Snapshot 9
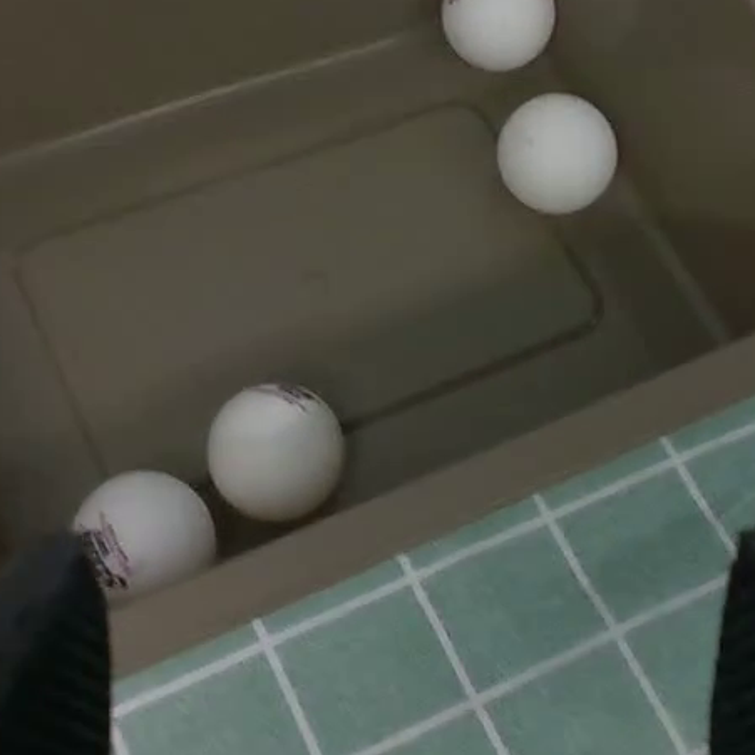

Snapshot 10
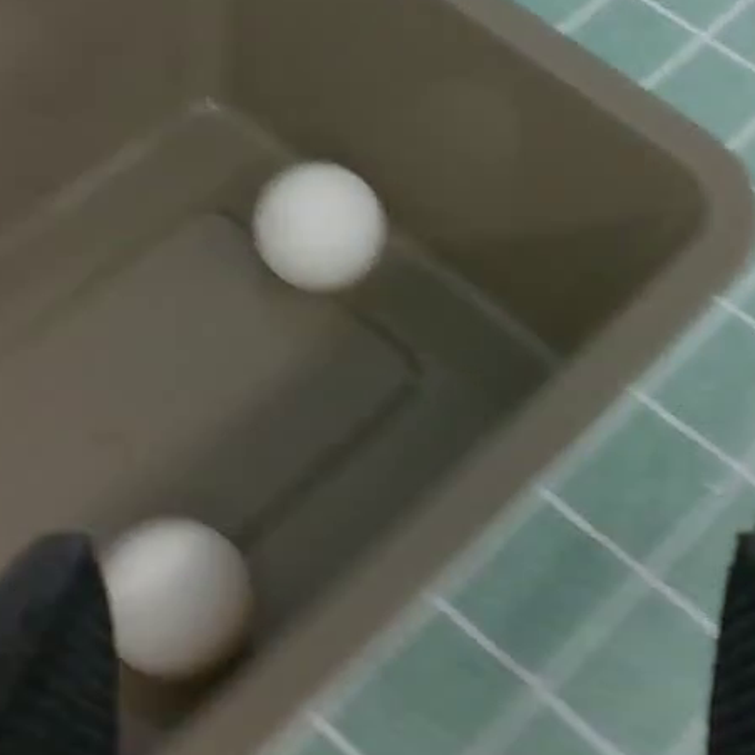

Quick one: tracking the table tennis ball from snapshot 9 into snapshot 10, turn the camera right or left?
left
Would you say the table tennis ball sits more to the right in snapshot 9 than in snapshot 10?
yes
